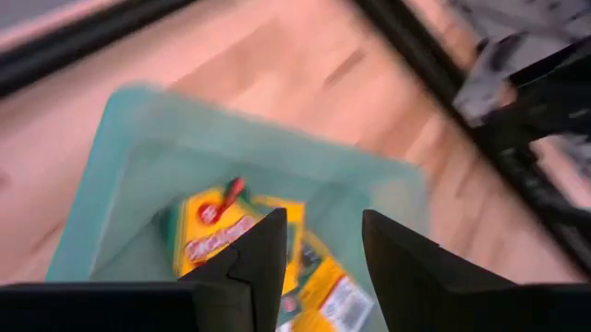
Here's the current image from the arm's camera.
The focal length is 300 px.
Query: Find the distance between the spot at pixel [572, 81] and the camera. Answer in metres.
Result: 0.324 metres
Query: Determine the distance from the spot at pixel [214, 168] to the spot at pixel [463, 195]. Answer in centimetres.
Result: 31.5 centimetres
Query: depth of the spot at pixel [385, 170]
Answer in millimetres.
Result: 295 millimetres
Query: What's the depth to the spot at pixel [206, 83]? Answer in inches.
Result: 10.8 inches
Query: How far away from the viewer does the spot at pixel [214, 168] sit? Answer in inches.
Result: 10.1 inches
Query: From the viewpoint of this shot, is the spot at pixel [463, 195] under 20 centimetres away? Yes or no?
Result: No
